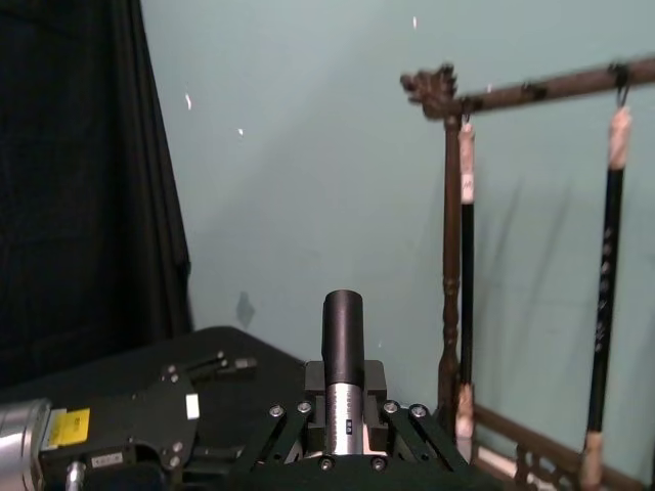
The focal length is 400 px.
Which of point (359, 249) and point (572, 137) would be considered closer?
point (572, 137)

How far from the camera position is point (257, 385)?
0.583 m

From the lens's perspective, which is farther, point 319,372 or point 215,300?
point 215,300

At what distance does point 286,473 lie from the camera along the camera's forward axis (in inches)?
4.27

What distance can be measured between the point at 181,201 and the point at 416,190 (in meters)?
0.630

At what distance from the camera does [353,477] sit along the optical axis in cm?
10.7

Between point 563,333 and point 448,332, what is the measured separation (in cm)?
11.9

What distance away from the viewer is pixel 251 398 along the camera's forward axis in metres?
0.545

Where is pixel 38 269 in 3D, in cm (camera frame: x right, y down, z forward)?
(-55.2, 4.6, 76.9)

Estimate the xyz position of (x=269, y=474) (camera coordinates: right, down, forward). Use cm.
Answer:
(-1.5, 6.2, 10.8)

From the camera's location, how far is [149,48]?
919mm

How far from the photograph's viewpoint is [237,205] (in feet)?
2.385

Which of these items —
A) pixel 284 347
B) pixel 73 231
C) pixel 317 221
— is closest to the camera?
pixel 317 221

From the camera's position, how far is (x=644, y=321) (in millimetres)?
306

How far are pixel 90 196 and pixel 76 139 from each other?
11.6 cm

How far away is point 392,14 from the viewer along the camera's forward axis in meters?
0.432

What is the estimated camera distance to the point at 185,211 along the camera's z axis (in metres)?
0.899

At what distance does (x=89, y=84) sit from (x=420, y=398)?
33.45 inches

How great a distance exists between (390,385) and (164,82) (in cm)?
79.5

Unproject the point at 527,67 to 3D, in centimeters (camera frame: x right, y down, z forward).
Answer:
(17.4, -15.4, 34.3)

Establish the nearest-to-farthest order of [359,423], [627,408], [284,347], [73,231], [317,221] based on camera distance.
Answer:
[359,423] < [627,408] < [317,221] < [284,347] < [73,231]

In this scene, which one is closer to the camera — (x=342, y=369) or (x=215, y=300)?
(x=342, y=369)

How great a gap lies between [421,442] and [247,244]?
62.2 centimetres
